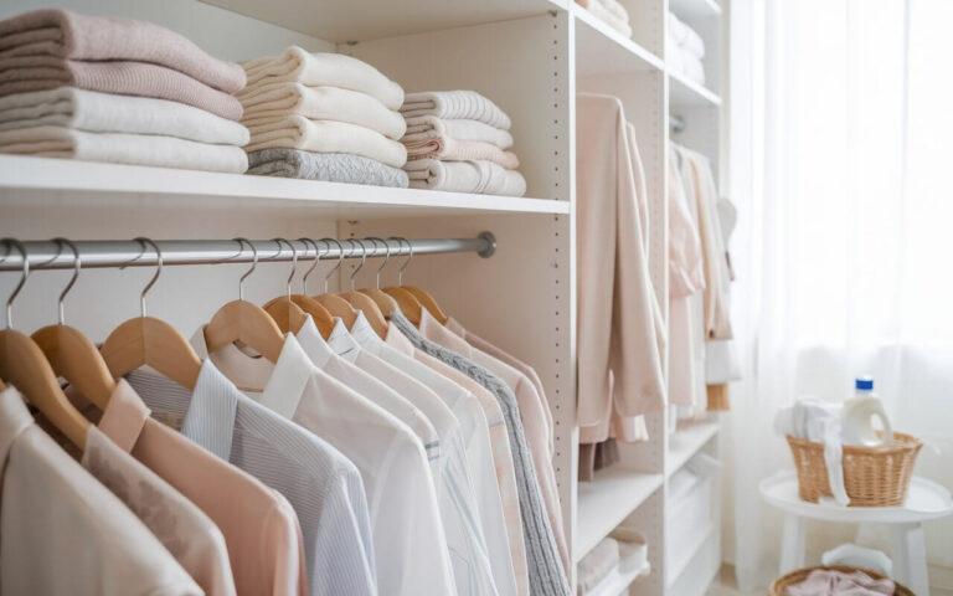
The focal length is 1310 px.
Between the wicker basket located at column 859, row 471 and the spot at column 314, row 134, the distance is 194 centimetres.
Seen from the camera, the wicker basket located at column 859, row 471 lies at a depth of 332 centimetres.
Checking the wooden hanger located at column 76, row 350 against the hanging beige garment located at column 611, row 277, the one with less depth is the wooden hanger.
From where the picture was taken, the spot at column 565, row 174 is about 256 centimetres away.
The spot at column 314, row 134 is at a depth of 196 centimetres.
